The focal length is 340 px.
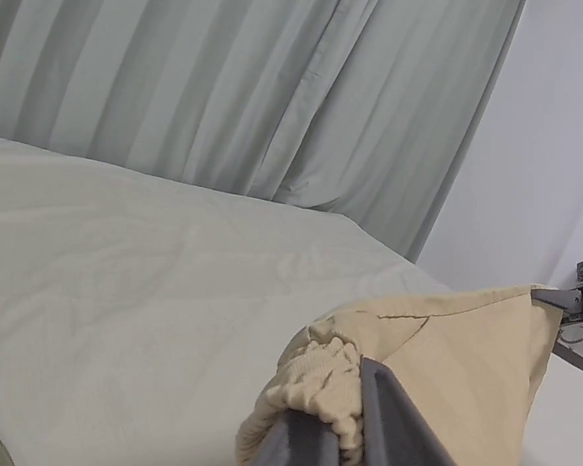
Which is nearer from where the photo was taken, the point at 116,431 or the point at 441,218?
the point at 116,431

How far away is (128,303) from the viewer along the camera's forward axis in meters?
0.508

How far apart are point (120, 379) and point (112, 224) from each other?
41.5 centimetres

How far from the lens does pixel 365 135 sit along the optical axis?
157.9 centimetres

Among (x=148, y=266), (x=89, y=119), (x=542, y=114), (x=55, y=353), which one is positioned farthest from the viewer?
(x=542, y=114)

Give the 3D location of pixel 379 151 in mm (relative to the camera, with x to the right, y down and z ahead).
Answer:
(456, -425, 1700)

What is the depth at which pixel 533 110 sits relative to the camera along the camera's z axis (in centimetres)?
175.9

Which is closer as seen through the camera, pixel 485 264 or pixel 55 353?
pixel 55 353

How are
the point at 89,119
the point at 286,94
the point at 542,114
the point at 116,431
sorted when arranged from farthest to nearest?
the point at 542,114 > the point at 286,94 > the point at 89,119 > the point at 116,431

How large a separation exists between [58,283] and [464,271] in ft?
7.216

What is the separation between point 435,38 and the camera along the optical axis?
1487 millimetres

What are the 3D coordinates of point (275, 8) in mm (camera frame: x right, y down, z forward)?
(-78, -796, 1066)

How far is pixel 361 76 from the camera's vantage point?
4.511ft

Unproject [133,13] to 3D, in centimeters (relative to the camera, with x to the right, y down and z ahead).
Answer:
(-49.3, -62.9, 85.3)

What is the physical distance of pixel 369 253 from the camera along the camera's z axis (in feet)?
4.289

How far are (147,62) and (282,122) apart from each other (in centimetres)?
55.5

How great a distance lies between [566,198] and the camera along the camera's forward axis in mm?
1678

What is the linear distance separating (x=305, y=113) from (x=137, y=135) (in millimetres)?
649

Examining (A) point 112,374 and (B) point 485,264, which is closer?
(A) point 112,374

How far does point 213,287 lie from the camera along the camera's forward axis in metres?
0.662

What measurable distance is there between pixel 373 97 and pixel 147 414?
149.0 cm

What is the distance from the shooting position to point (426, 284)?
122.8 cm

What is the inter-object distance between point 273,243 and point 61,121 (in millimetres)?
738
